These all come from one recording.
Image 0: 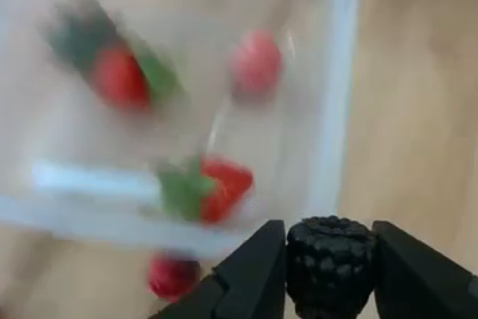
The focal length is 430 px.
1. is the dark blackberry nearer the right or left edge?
Right.
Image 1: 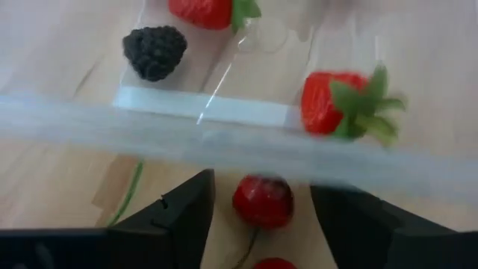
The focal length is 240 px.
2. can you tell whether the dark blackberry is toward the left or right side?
Left.
